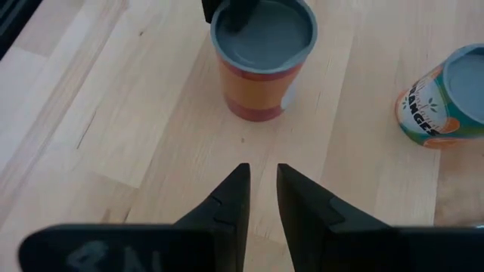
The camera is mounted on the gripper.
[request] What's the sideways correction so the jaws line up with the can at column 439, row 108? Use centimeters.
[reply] right 13.1
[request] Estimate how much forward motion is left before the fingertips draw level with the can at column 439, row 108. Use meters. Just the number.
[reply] 0.075
